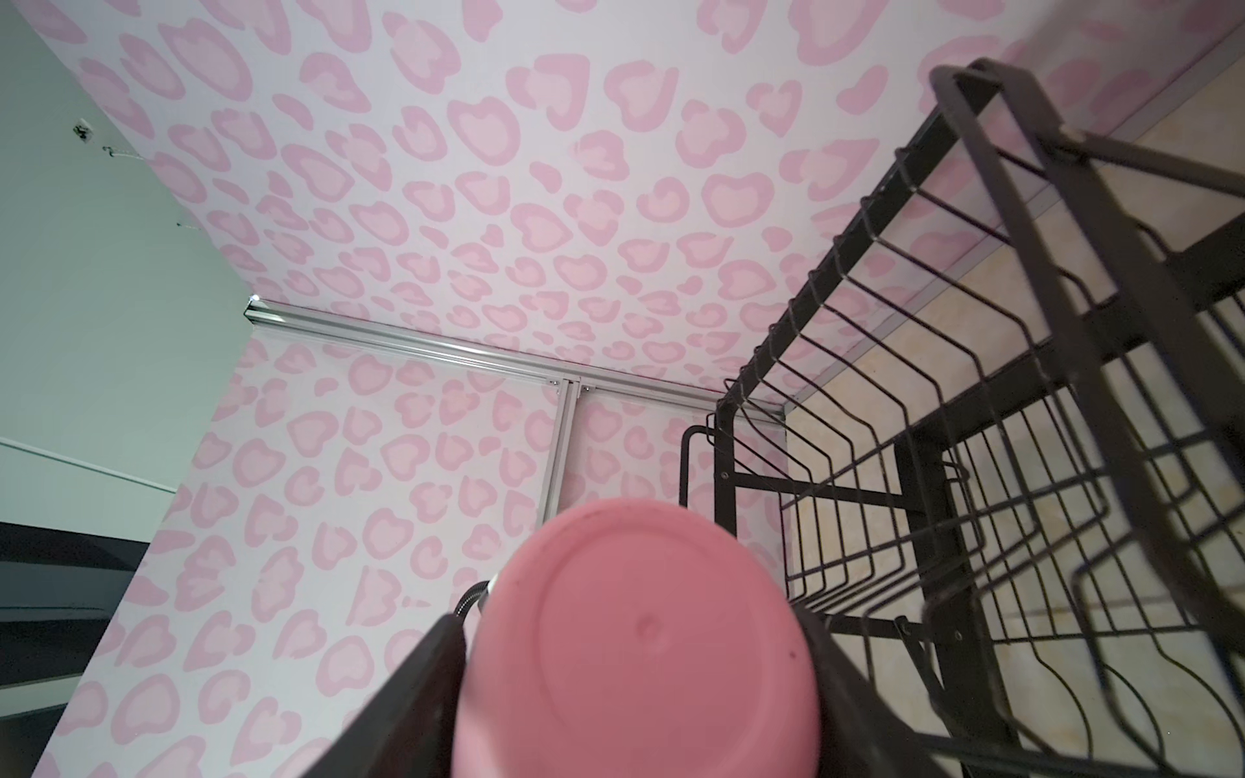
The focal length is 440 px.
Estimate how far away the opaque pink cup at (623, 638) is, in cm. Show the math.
True span: about 6.1 cm
Edge pixels: (474, 638), (803, 638)
Apparent span = 803 - 474 = 329 px
Depth = focal length * true span / apparent span = 440 * 6.1 / 329 = 8.2 cm
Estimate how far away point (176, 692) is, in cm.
56.6
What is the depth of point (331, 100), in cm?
43.5
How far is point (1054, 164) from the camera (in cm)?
12.8
